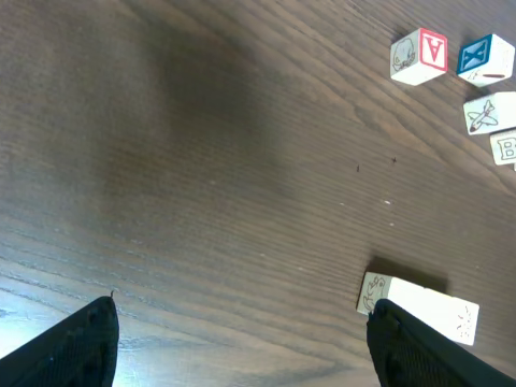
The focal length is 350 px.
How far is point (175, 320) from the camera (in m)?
0.210
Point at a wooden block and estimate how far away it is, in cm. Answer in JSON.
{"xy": [493, 111], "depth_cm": 29.8}
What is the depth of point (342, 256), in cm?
25.8
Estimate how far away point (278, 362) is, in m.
0.233
